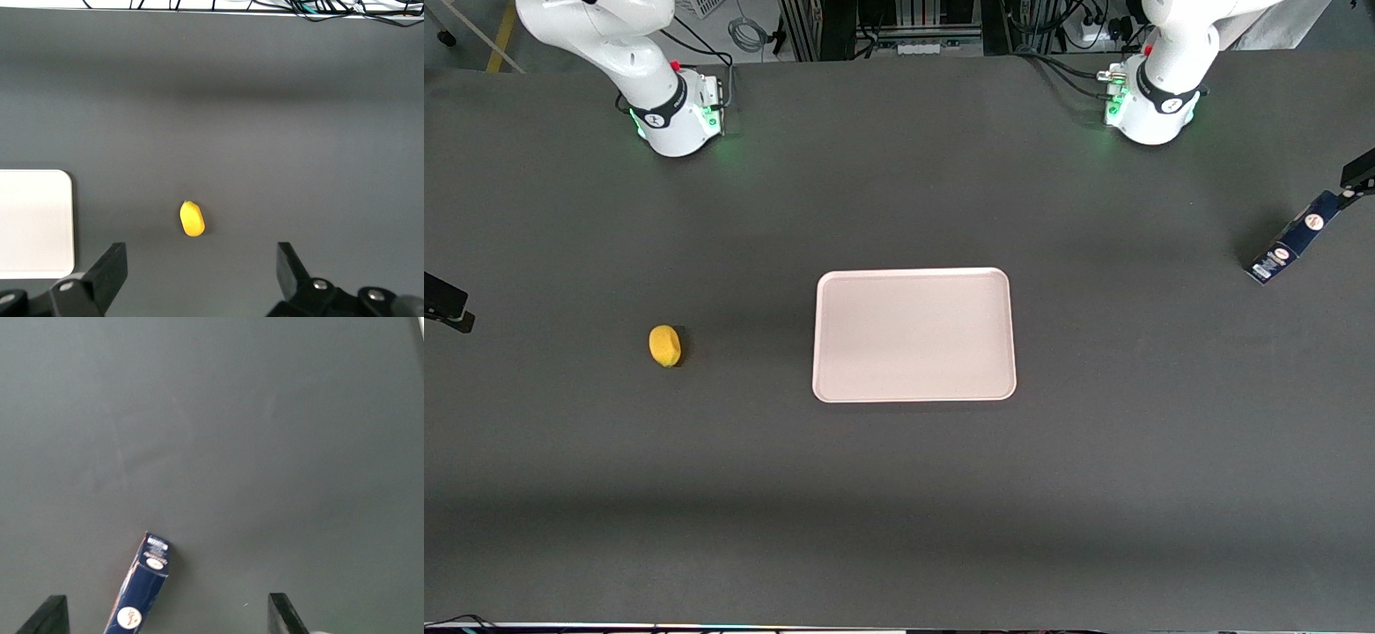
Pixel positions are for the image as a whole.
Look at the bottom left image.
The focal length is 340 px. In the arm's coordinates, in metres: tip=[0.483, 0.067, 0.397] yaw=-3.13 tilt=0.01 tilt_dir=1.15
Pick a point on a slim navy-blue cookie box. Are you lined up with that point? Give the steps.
Slim navy-blue cookie box: at (136, 599)
Going straight down, the gripper lands at: (182, 473)
Offset right in the image ≈ -0.059 m
Offset up in the image ≈ -0.145 m
Image right, in the arm's axes = (cos(yaw), sin(yaw)) = (cos(-3.13), sin(-3.13)) = (-1.000, -0.012)
Image up, in the arm's axes = (-sin(yaw), cos(yaw)) = (0.012, -1.000)
Move = offset right · image right + offset up · image up = -0.059 · (-1.000, -0.012) + (-0.145) · (0.012, -1.000) = (0.057, 0.146) m
New position = tip + move = (0.483, 0.067) + (0.057, 0.146) = (0.540, 0.213) m
Length of the move = √(0.057² + 0.146²) = 0.157 m
Lined up (within 0.02 m)? 0.157 ≥ 0.02, so no
